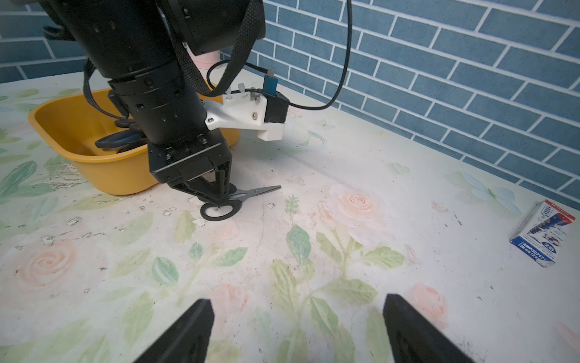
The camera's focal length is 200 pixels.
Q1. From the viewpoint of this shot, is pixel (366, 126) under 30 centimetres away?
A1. no

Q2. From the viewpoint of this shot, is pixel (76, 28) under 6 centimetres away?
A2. no

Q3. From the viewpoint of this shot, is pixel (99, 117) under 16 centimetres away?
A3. no

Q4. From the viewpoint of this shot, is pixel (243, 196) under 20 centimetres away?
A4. no

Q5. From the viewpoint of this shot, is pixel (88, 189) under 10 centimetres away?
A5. no

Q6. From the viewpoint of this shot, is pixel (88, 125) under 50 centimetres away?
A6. yes

